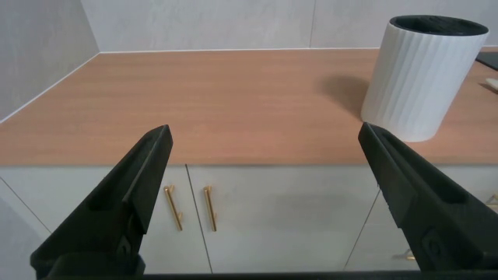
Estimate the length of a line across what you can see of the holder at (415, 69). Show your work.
Actual size ≈ 14.2 cm
Edge pixels: (380, 52), (457, 90)
Apparent size = √((457 − 380)² + (90 − 52)²) = 86 px
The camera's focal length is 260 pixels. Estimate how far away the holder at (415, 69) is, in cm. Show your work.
Depth = focal length × actual size ÷ apparent size = 260 × 14.2 ÷ 86 = 42.9 cm
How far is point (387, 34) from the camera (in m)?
0.443
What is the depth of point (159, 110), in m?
0.602
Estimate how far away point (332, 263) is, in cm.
76.2
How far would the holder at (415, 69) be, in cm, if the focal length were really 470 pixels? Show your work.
Depth = focal length × actual size ÷ apparent size = 470 × 14.2 ÷ 86 = 77.6 cm
